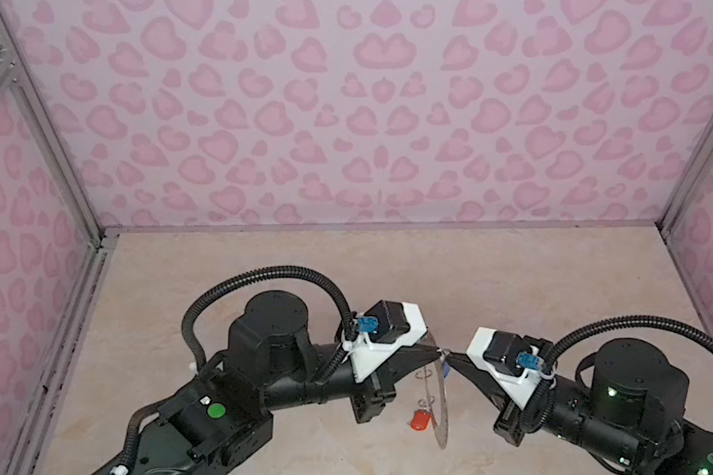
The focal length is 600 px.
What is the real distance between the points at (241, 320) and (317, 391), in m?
0.112
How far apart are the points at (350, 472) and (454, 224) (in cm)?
58.0
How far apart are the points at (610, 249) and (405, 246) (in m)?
0.411
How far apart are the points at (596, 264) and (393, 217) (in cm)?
41.3
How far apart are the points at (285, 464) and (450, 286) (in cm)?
45.0
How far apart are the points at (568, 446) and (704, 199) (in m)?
0.815
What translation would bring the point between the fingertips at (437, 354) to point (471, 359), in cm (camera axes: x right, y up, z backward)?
1.8, 0.7, 9.1
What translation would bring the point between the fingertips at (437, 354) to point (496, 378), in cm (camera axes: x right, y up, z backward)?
4.0, -1.1, 9.4
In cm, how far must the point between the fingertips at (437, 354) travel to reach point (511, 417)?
10.7
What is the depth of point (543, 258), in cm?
118.4
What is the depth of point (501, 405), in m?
0.616
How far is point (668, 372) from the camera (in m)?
0.492
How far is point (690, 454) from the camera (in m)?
0.511
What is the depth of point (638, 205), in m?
1.233
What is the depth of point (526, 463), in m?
0.916
